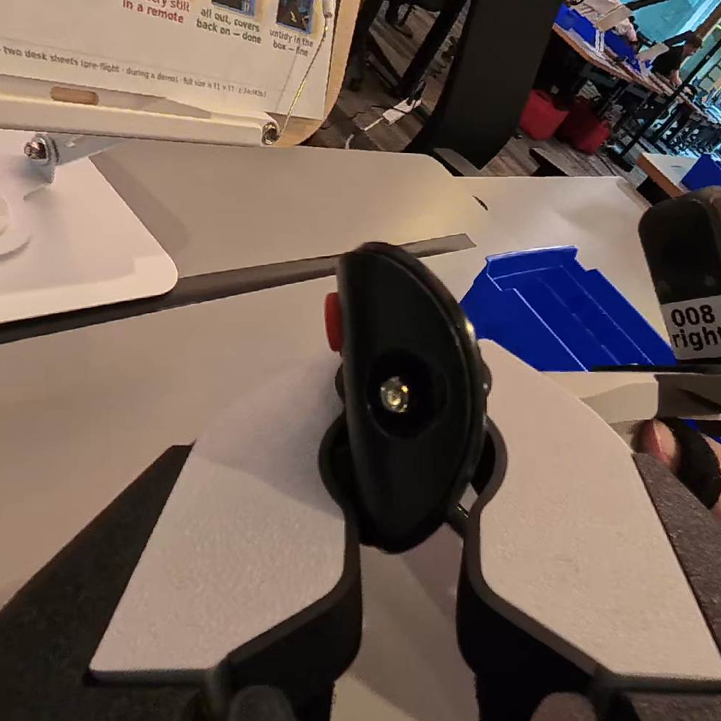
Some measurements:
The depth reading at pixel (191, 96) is 0.30 m.
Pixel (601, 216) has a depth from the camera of 1.34 m.
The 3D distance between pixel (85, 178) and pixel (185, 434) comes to 0.22 m.
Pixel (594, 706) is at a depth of 0.06 m.
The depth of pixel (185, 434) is 0.35 m.
